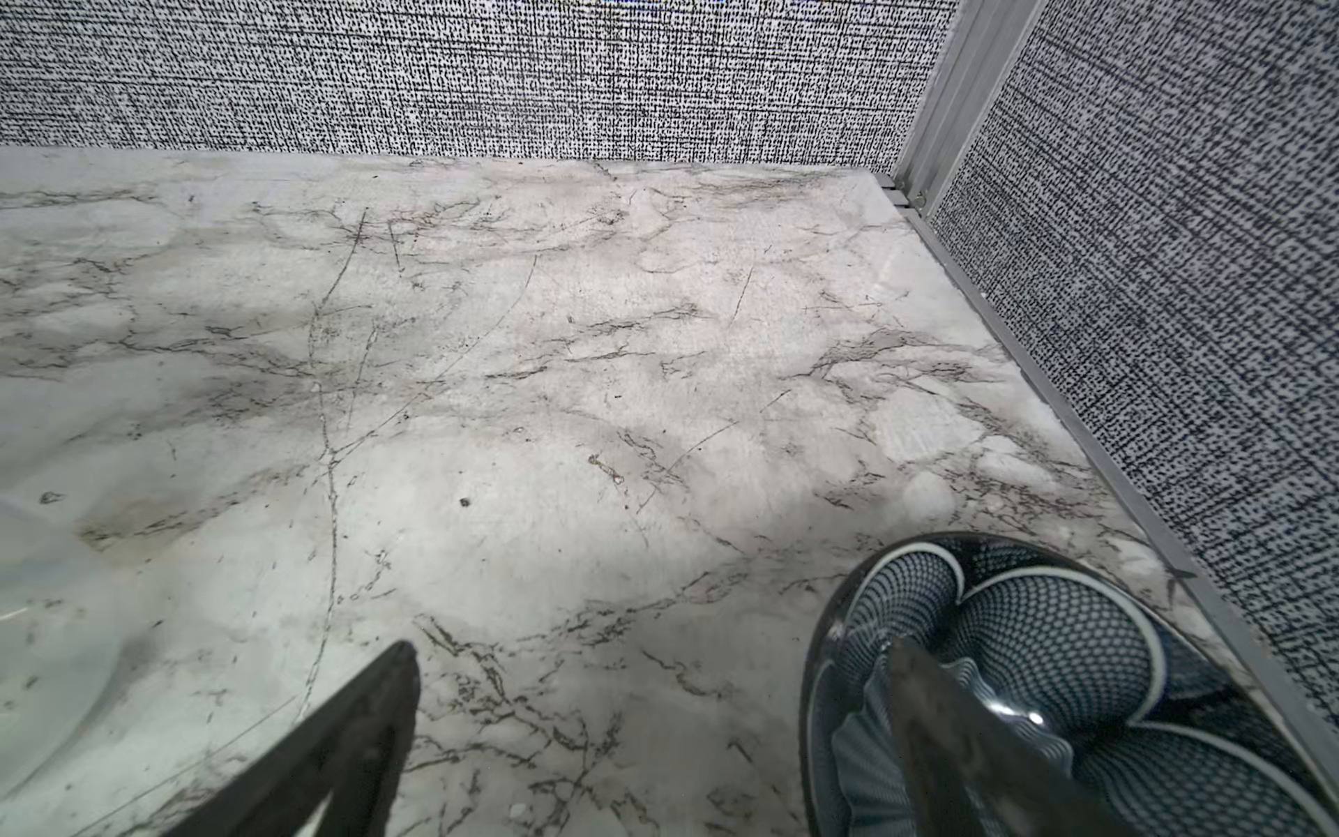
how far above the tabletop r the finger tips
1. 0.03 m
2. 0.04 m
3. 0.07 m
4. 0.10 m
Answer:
3.
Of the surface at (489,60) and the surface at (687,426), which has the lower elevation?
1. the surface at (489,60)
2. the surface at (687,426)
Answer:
2.
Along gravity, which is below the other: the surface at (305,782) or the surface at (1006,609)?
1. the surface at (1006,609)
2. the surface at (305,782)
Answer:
1.
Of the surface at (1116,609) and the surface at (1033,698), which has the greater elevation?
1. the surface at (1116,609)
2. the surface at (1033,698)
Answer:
1.
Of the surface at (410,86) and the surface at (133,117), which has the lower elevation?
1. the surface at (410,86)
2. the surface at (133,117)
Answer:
2.
